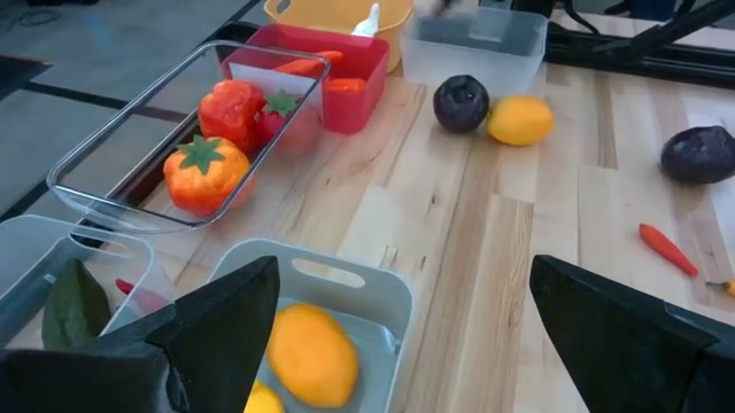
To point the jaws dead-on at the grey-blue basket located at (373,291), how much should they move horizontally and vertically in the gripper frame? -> It's 0.9 cm to the left and 9.6 cm down in the gripper's frame.
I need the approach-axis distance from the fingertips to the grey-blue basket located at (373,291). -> 14.3 cm in the pointing direction.
